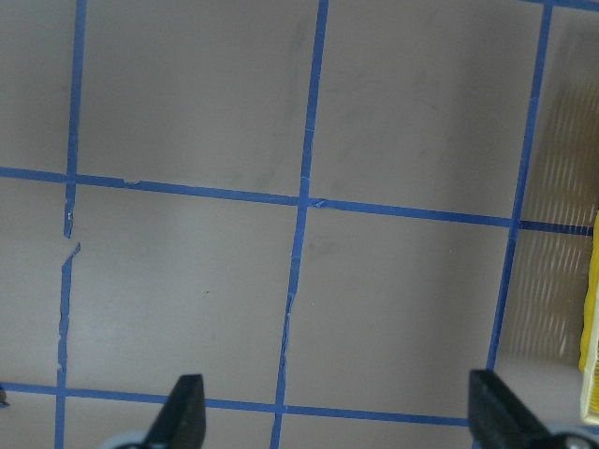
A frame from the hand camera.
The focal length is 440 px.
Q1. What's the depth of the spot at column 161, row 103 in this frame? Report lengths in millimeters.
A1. About 452 millimeters.

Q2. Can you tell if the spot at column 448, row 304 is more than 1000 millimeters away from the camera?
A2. no

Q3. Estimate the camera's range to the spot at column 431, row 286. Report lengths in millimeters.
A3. Maybe 491 millimeters.

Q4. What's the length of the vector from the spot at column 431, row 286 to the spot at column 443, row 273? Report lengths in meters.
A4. Looks like 0.019 meters.

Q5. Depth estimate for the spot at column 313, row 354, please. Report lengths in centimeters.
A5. Roughly 49.6 centimeters from the viewpoint.

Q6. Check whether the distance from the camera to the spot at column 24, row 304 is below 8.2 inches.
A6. no

